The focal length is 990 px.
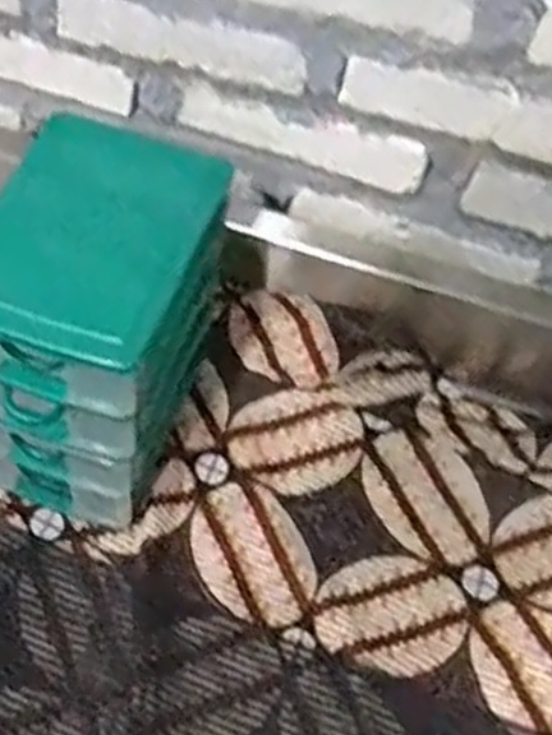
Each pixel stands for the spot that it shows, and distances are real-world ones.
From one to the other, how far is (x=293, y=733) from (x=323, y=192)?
406 millimetres

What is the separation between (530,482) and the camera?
2.653ft

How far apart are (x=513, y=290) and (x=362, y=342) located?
126 mm

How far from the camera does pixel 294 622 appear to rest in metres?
0.703

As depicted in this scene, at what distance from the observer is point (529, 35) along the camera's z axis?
652 millimetres

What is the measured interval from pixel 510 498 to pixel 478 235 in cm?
20.2

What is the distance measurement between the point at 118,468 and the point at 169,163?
0.680ft

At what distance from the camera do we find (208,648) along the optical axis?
2.232 feet

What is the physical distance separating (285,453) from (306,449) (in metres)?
0.017

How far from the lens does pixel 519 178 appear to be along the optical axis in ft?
2.444

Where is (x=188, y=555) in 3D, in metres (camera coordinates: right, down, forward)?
(-0.064, 0.137, 0.717)

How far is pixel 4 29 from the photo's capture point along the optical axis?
0.769 m

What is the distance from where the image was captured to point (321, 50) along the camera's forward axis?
695 millimetres

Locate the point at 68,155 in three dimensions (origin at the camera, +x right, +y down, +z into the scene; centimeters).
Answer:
(-13.7, -14.0, 64.4)

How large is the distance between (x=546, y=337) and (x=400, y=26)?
0.296 meters

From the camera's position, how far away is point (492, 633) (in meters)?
0.724

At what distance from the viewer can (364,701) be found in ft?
2.226

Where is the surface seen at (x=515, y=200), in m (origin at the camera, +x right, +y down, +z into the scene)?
(0.170, -0.120, 0.758)
